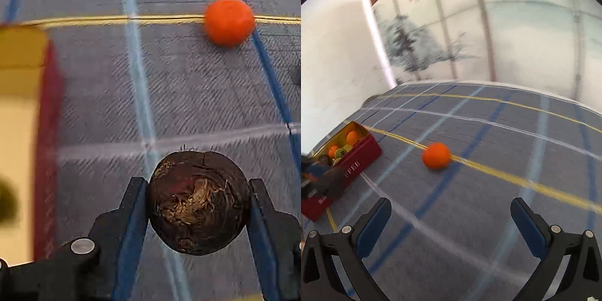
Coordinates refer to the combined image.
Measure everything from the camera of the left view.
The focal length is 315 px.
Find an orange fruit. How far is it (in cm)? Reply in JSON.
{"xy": [227, 21], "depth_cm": 23.2}
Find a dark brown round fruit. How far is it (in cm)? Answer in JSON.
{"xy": [197, 209], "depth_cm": 10.0}
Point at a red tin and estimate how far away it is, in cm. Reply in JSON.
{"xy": [47, 127], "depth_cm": 16.0}
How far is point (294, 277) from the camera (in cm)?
6.5
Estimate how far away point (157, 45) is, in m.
0.240
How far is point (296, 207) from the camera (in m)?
0.198
